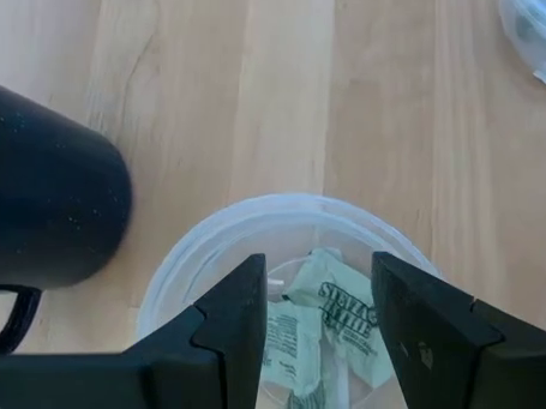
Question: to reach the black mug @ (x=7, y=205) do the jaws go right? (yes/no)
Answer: no

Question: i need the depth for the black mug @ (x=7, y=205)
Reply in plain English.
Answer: Roughly 132 mm from the viewpoint.

